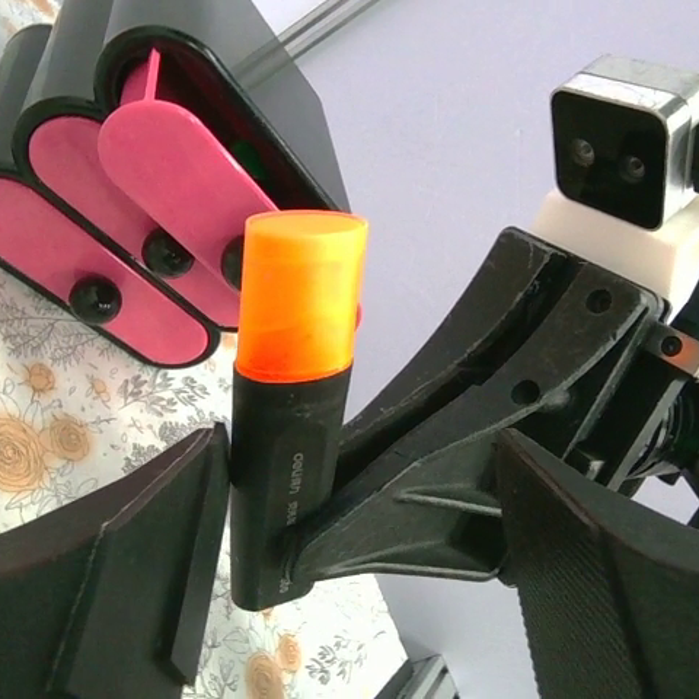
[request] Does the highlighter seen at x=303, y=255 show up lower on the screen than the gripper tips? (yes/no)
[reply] No
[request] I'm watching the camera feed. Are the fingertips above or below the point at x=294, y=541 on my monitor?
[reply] Above
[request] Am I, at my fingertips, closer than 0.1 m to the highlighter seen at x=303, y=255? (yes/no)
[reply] Yes
